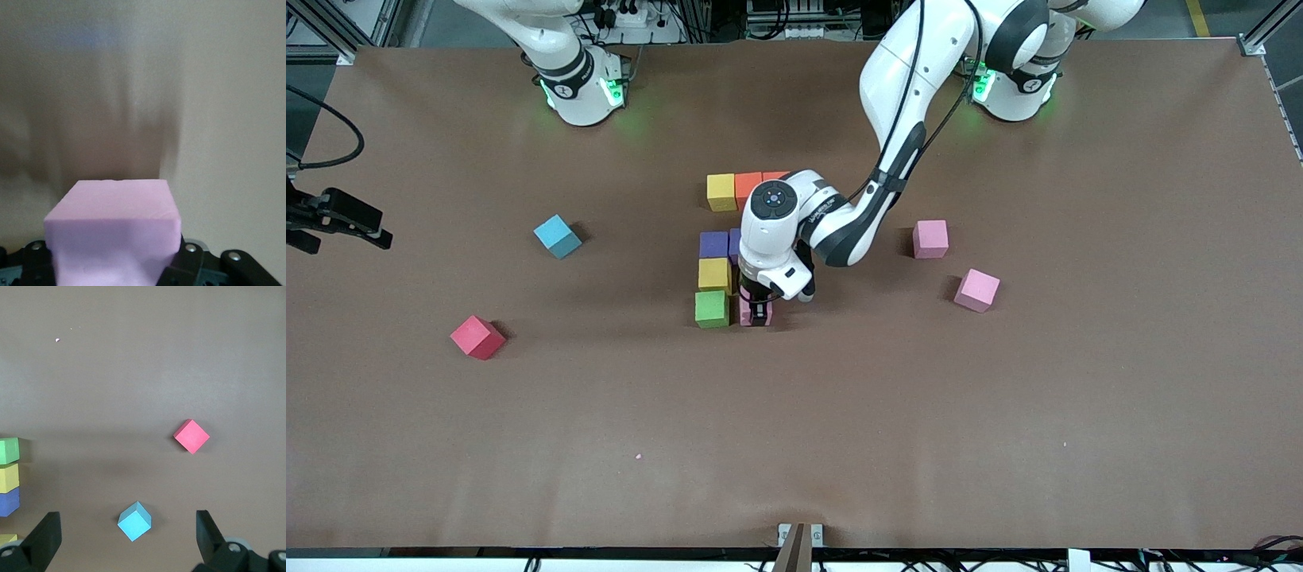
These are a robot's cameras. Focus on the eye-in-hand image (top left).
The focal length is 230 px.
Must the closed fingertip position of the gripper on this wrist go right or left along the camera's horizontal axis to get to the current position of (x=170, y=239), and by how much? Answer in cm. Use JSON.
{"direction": "right", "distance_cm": 2.9}

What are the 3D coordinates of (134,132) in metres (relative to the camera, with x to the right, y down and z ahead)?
(-0.006, -0.007, 0.158)

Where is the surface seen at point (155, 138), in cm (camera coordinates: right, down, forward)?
(0.9, -0.4, 16.2)

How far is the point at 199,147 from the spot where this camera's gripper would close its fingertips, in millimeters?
84

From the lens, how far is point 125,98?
15.0 cm

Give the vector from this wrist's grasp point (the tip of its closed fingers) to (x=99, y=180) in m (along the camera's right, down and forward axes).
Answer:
(-0.015, -0.037, 0.001)

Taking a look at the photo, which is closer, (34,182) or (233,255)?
(233,255)

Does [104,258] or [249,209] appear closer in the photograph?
[104,258]

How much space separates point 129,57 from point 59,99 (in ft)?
0.166

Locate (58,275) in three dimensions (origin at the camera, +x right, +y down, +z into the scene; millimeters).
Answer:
(-41, 64, 110)

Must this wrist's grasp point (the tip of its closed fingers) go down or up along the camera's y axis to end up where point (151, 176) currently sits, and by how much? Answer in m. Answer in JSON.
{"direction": "up", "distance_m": 0.040}

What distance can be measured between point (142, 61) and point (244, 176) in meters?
0.121

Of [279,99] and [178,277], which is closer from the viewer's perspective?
[178,277]

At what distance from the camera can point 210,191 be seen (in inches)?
7.33

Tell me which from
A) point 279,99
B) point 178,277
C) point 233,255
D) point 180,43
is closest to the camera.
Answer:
point 178,277

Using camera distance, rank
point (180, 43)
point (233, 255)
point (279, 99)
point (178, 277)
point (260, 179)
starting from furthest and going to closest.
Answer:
1. point (260, 179)
2. point (279, 99)
3. point (180, 43)
4. point (233, 255)
5. point (178, 277)

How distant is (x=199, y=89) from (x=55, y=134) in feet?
0.329

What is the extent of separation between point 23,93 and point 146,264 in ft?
0.388

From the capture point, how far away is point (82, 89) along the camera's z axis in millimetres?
143

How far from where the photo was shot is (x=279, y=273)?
9.28 inches

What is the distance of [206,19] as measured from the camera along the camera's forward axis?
0.471 ft

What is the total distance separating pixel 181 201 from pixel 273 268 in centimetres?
13.6

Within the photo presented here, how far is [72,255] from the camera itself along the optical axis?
0.108 meters

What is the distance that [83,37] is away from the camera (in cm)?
13.4

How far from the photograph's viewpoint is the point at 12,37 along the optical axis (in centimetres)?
12.7

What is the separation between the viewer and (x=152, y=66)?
14.6cm

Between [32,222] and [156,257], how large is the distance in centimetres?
10.5
